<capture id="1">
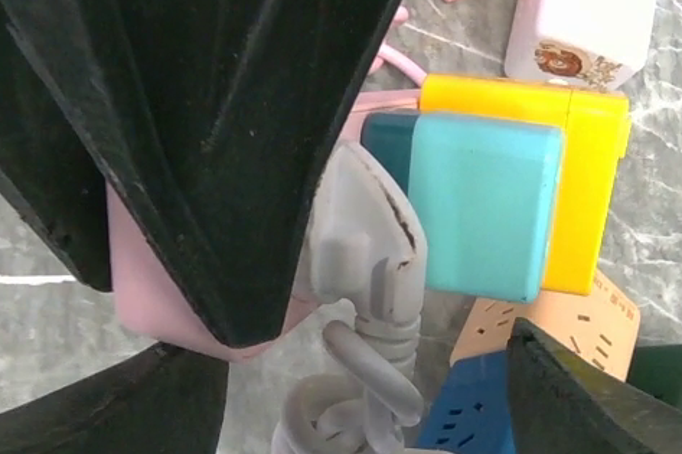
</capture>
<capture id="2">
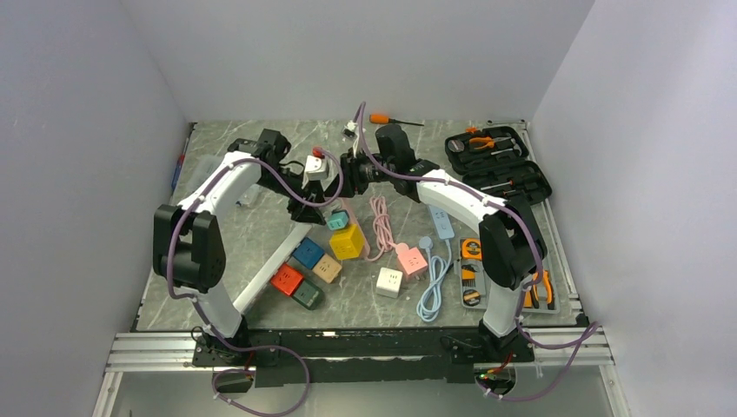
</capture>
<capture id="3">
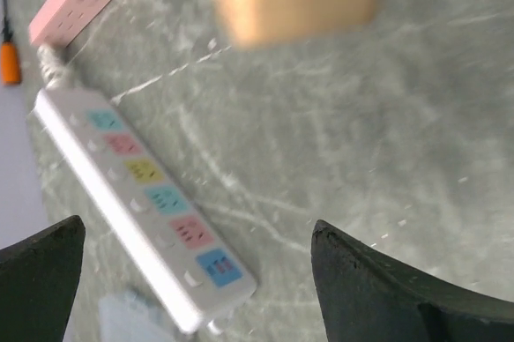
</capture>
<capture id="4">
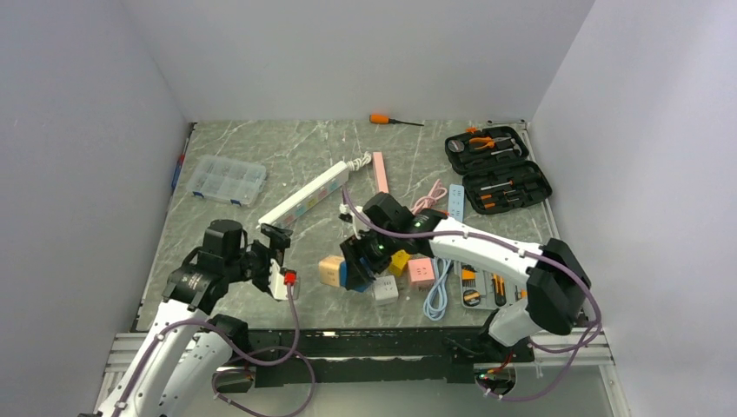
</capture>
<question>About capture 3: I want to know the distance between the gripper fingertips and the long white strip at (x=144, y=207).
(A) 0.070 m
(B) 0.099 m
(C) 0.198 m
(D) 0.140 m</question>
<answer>(C)</answer>
